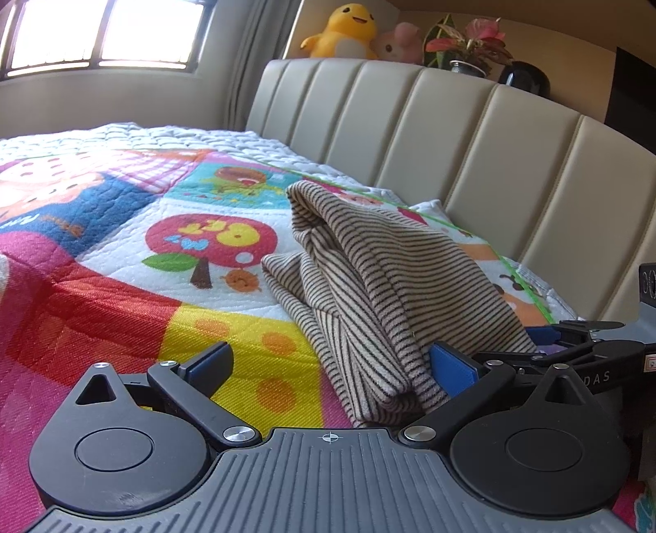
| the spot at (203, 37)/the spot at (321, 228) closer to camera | the spot at (321, 228) |
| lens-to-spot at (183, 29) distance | 52 inches |
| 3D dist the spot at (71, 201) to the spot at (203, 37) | 74 inches |
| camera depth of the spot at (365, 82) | 27 inches |
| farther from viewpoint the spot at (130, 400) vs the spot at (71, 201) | the spot at (71, 201) |
